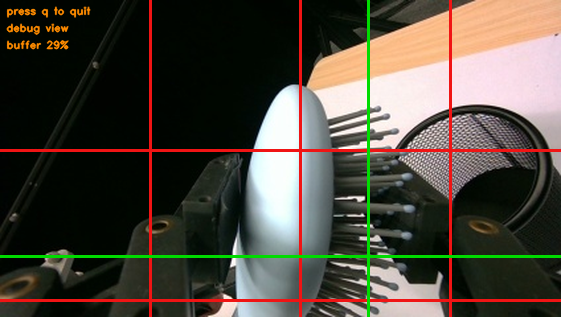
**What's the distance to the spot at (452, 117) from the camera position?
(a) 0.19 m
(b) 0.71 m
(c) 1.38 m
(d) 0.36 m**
a

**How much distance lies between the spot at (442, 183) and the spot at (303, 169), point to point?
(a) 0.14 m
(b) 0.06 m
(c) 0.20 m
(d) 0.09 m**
c

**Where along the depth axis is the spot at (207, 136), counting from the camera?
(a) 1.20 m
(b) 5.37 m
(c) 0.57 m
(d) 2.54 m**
a

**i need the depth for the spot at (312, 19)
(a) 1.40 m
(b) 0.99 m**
a

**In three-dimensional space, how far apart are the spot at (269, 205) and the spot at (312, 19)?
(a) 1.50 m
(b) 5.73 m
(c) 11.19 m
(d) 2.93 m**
a

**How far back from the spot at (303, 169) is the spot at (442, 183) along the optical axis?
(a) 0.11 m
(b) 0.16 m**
b

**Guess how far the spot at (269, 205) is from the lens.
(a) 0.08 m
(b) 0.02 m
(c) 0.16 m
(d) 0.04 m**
a

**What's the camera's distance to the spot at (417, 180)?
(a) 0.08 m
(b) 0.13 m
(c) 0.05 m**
a

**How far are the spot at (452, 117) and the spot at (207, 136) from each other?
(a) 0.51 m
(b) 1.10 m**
b

